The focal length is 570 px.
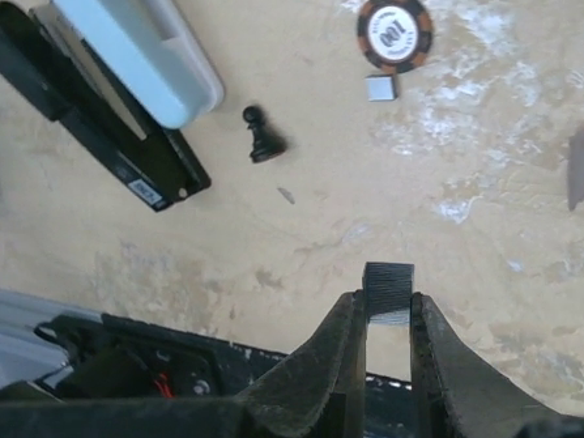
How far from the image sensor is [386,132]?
31.2 cm

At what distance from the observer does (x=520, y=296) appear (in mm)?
312

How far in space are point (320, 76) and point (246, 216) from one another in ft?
0.404

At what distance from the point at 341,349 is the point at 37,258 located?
1.762 feet

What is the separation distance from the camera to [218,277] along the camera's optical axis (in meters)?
0.451

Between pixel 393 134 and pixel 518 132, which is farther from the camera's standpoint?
pixel 393 134

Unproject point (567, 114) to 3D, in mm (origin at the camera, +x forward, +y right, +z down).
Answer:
(252, 130, -50)

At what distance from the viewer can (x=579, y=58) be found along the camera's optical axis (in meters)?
0.239

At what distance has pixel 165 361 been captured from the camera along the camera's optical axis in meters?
0.523

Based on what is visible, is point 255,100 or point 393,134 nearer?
point 393,134

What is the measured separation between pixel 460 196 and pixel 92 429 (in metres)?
0.289

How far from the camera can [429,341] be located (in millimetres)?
104

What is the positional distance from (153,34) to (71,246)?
27.0 cm

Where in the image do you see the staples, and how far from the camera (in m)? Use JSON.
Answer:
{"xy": [387, 284], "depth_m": 0.143}

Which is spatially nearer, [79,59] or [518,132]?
[518,132]

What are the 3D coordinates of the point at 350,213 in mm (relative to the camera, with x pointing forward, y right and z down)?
(352, 37, -3)

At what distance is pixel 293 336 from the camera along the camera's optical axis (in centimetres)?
43.8

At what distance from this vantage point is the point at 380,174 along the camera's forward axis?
32.7 cm
